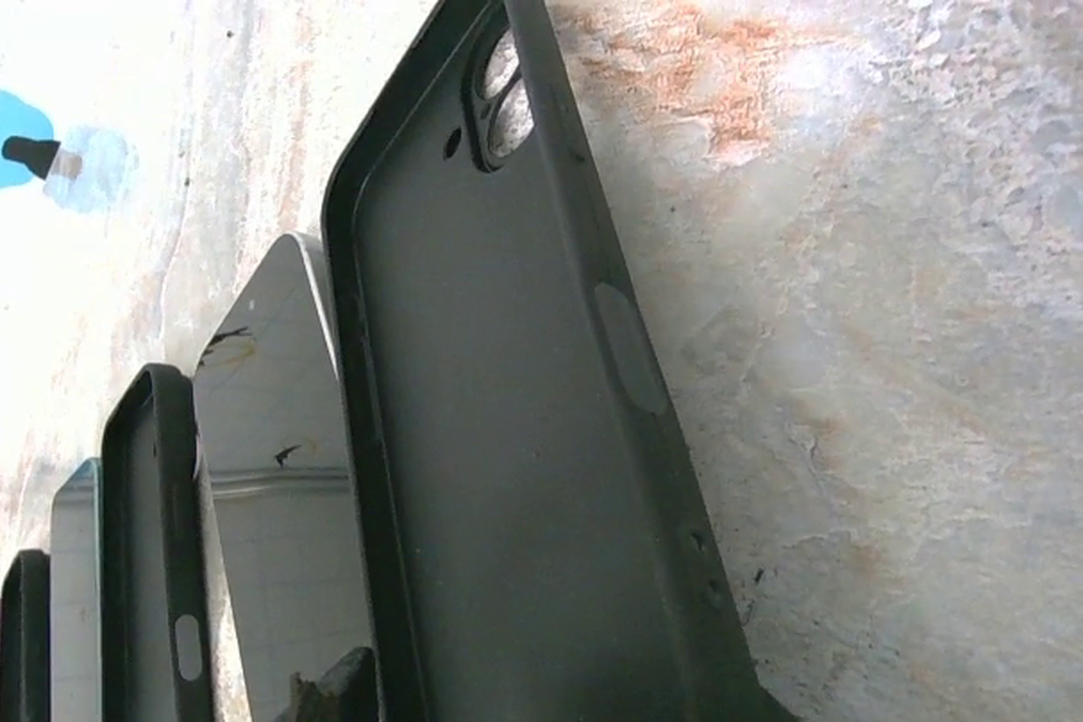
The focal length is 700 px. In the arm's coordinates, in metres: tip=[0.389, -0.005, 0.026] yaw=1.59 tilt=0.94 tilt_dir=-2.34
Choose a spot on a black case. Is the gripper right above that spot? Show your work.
Black case: pixel (572, 696)
Spot straight below the gripper: (563, 679)
Offset right in the picture ≈ 0.002 m
Offset up in the picture ≈ -0.002 m
Picture right, in the arm's axes = (cos(yaw), sin(yaw)) = (cos(1.59), sin(1.59)) = (-0.019, 1.000)
Picture up, in the arm's axes = (-sin(yaw), cos(yaw)) = (-1.000, -0.019)
Move = offset right * picture right + offset up * picture up = 0.002 * (-0.019, 1.000) + (-0.002) * (-1.000, -0.019) = (0.002, 0.002) m
Goal = tip + move = (0.389, -0.005) + (0.002, 0.002) = (0.391, -0.003) m
Distance to move = sqrt(0.002^2 + 0.002^2) = 0.003 m
Lined up (within 0.02 m)? 0.003 < 0.02, so yes
